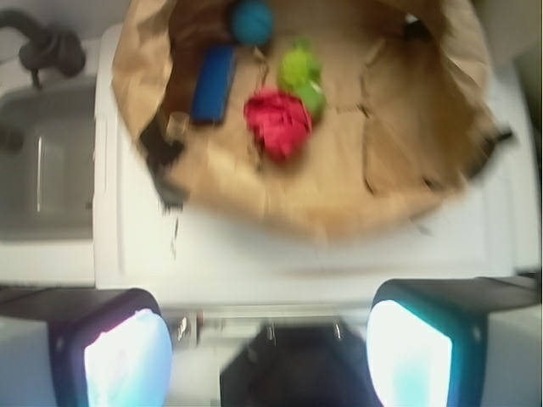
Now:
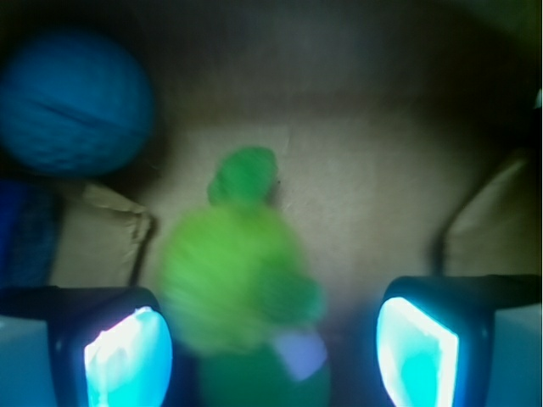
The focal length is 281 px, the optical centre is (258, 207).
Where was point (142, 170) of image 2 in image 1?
[262, 50]
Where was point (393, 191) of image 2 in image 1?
[350, 56]
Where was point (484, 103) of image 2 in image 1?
[384, 24]
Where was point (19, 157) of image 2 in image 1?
[241, 36]
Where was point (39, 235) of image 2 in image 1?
[233, 68]
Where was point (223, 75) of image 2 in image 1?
[291, 16]
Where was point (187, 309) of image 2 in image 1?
[290, 72]
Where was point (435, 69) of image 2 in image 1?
[364, 13]
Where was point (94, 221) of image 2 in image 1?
[247, 67]
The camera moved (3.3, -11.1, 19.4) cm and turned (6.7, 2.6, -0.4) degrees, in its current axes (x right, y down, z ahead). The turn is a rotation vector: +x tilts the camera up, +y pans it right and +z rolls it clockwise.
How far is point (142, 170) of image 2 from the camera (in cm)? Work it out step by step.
In image 1: (262, 50)
Lens distortion: small
With the camera's turn undone = (262, 50) rotated by (-6.7, -2.6, 0.4) degrees = (250, 91)
Disparity in x = 250 − 142 = 108 px
Pixels from centre = 250 − 258 = -8 px
Depth = (focal length × move right − pixels from centre × move ahead) ÷ disparity = (281 × 3.3 − (-8) × 19.4) ÷ 108 = (927.3 − (-155.2)) ÷ 108 = 1082.5 ÷ 108 = 10.0 cm
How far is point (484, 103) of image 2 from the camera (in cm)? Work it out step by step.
In image 1: (384, 24)
Lens distortion: too large to triangulate
Estimated depth ≈ 9.2 cm
